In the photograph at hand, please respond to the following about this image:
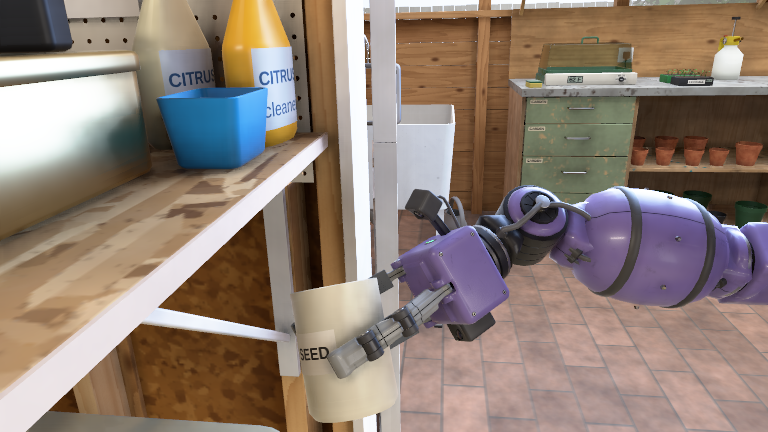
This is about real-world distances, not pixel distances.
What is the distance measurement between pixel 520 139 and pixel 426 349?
4.235 feet

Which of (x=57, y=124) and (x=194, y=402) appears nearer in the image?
(x=57, y=124)

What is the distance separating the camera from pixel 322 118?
2.263ft

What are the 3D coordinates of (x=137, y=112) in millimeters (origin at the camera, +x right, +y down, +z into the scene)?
(-225, -95, 471)

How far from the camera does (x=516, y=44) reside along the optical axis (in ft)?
10.19

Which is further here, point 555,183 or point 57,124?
point 555,183

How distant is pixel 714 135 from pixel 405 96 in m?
1.92

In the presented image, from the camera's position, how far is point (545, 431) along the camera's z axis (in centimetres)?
159.9

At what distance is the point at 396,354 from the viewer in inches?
39.55

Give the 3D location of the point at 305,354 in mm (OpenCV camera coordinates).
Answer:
(-67, 118, 438)

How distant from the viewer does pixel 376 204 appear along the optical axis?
902 millimetres

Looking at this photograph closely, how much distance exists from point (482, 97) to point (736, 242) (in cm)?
285.0

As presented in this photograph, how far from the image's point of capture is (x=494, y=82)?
10.817ft

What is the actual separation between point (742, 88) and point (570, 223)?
256.2cm

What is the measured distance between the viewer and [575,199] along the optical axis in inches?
109.65

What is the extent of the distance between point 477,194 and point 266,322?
8.921 feet

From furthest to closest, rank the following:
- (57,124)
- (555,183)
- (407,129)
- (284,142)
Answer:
(555,183)
(407,129)
(284,142)
(57,124)

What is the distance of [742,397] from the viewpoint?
5.666 ft

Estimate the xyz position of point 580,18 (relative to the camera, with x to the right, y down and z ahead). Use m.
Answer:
(1.151, -1.157, 3.019)

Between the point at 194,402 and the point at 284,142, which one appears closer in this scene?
the point at 284,142

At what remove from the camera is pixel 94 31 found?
26.76 inches

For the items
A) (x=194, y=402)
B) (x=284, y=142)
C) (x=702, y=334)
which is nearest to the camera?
(x=284, y=142)

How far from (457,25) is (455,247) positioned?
302.2 cm
